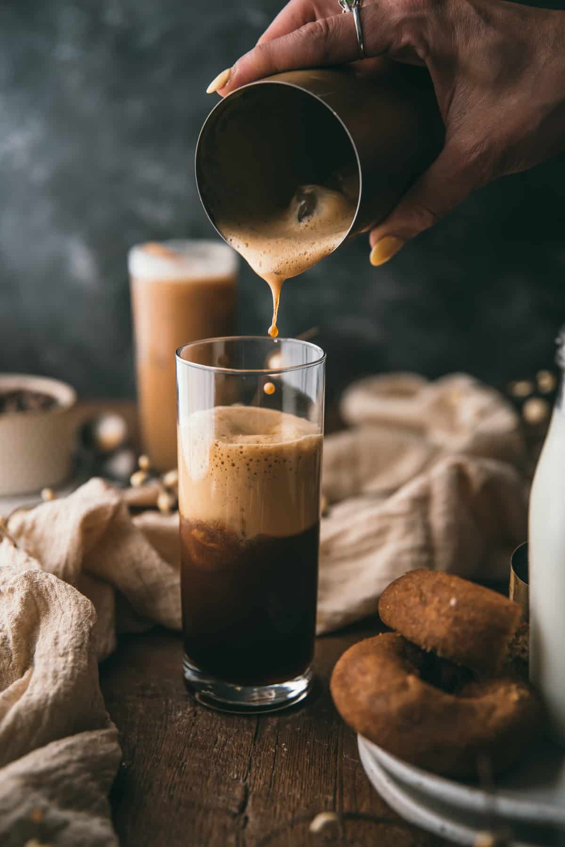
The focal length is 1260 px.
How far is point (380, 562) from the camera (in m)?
0.590
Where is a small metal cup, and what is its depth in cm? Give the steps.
Position in the image: (318, 141)
Endpoints: (196, 166), (439, 115)
Size in pixels = sqrt((439 - 196)**2 + (166 - 115)**2) = 248 px
Real size ~ 10.2 cm
Distance = focal length * real size / size in pixels = 1260 * 10.2 / 248 = 51.8 cm
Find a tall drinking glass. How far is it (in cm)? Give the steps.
Position in the image: (250, 517)
Endpoints: (247, 711), (250, 337)
Size in pixels = sqrt((250 - 247)**2 + (711 - 337)**2) = 374 px
Real size ~ 14.9 cm
Distance = focal length * real size / size in pixels = 1260 * 14.9 / 374 = 50.2 cm
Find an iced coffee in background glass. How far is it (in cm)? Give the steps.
Position in the image: (173, 321)
Endpoints: (151, 463), (192, 241)
Size in pixels = sqrt((192 - 151)**2 + (463 - 241)**2) = 226 px
Real size ~ 13.7 cm
Distance = focal length * real size / size in pixels = 1260 * 13.7 / 226 = 76.4 cm
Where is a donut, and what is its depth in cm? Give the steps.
Position in the image: (432, 711)
Endpoints: (332, 675), (532, 739)
Size in pixels = sqrt((532 - 332)**2 + (739 - 675)**2) = 210 px
Real size ~ 7.4 cm
Distance = focal length * real size / size in pixels = 1260 * 7.4 / 210 = 44.4 cm
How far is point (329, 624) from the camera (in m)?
0.567
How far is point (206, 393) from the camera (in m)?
0.494
